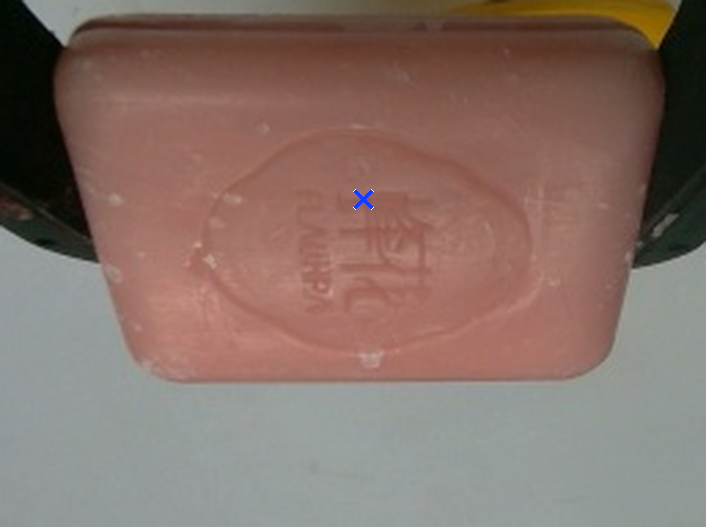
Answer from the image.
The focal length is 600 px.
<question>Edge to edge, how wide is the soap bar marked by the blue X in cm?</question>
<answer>5cm</answer>
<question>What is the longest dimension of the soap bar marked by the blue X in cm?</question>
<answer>7cm</answer>
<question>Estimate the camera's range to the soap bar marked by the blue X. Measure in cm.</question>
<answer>7cm</answer>
